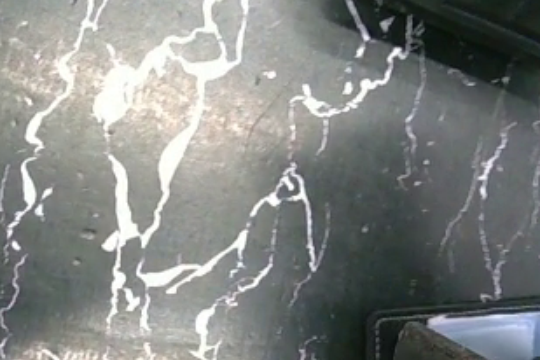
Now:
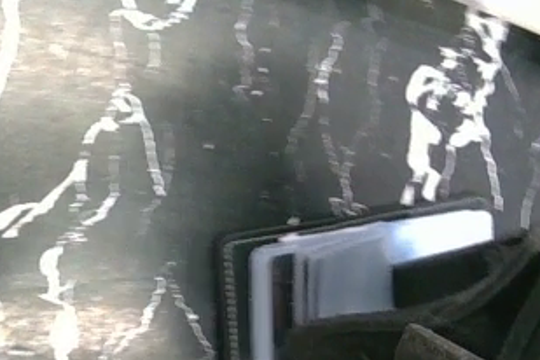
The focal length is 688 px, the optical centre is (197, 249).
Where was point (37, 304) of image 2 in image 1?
[186, 359]
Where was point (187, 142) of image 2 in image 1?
[345, 224]
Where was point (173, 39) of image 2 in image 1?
[343, 126]
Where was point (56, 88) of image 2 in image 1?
[231, 162]
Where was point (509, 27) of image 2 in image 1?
out of view
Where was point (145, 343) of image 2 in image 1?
out of view
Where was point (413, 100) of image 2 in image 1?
out of view
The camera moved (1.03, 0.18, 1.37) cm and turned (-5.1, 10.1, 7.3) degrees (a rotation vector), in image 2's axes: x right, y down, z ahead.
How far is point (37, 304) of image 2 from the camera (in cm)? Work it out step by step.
In image 1: (186, 359)
Lens distortion: small
With the camera's turn undone = (186, 359) rotated by (5.1, -10.1, -7.3) degrees = (74, 307)
Shift in x = 74 − 37 = 37 px
Pixels from centre = 74 − 197 = -123 px
Depth = (focal length × move right − pixels from centre × move ahead) / shift = (688 × 1.03 − (-123) × 1.37) / 37 = (708.64 − (-168.51)) / 37 = 877.15 / 37 = 23.7 cm
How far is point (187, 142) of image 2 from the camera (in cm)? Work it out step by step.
In image 1: (345, 224)
Lens distortion: small
With the camera's turn undone = (345, 224) rotated by (5.1, -10.1, -7.3) degrees = (214, 153)
Shift in x = 214 − 187 = 27 px
Pixels from centre = 214 − 197 = 17 px
Depth = (focal length × move right − pixels from centre × move ahead) / shift = (688 × 1.03 − 17 × 1.37) / 27 = (708.64 − 23.29) / 27 = 685.35 / 27 = 25.4 cm
